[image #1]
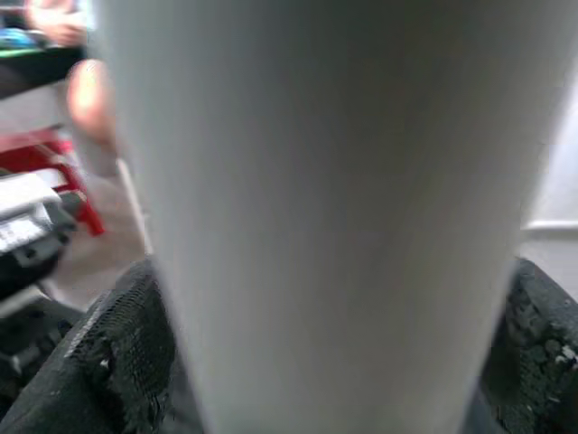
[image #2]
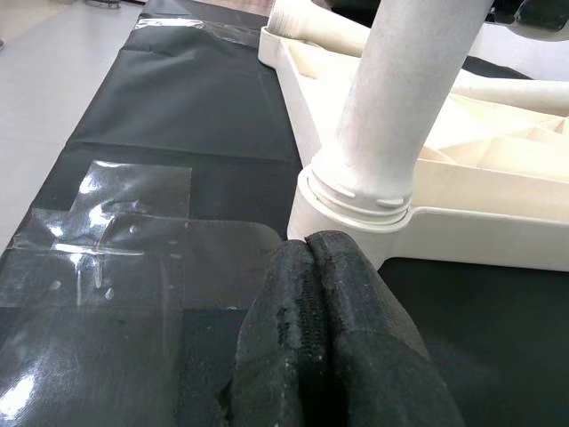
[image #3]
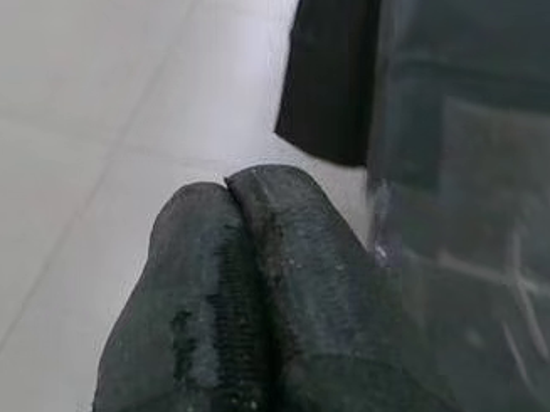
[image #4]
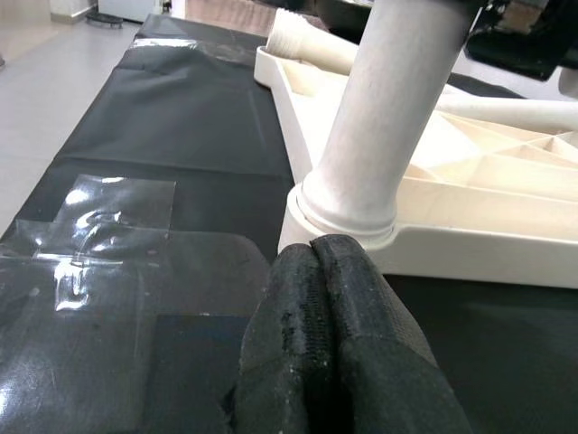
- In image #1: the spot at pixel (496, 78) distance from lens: 3.8 centimetres
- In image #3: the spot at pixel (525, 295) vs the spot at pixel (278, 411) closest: the spot at pixel (278, 411)
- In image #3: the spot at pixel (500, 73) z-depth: 31.1 centimetres
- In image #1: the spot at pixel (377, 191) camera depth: 4.1 centimetres
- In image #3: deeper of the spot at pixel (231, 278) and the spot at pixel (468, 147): the spot at pixel (468, 147)
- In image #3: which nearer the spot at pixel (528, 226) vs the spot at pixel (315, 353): the spot at pixel (315, 353)
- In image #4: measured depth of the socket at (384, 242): 17.7 centimetres
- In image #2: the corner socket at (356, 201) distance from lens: 16.8 centimetres
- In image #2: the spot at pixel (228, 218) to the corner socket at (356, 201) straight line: 7.9 centimetres
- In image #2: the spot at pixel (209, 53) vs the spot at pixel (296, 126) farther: the spot at pixel (209, 53)
